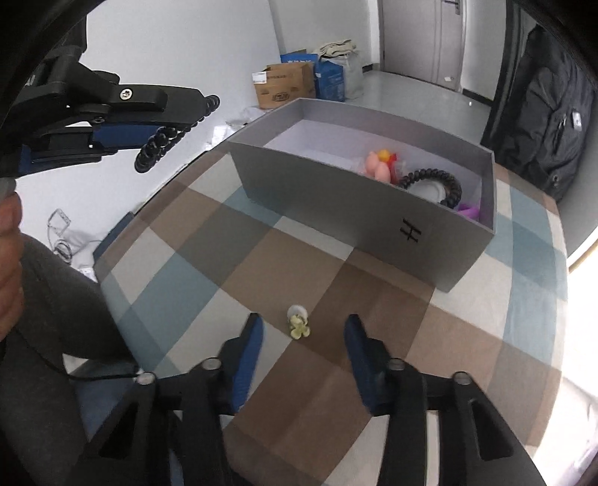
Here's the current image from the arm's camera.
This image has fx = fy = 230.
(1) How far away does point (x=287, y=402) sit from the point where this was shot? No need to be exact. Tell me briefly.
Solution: In camera coordinates, point (x=287, y=402) has a depth of 4 in.
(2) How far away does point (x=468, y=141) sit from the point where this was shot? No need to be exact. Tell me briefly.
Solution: In camera coordinates, point (x=468, y=141) has a depth of 5 in.
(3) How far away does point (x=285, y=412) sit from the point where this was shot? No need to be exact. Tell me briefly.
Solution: In camera coordinates, point (x=285, y=412) has a depth of 4 in.
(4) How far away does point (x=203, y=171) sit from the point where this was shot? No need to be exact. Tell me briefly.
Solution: In camera coordinates, point (x=203, y=171) has a depth of 9 in.
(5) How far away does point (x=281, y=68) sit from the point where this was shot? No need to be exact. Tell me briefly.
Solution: In camera coordinates, point (x=281, y=68) has a depth of 33 in.
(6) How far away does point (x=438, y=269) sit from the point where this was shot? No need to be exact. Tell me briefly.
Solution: In camera coordinates, point (x=438, y=269) has a depth of 5 in.
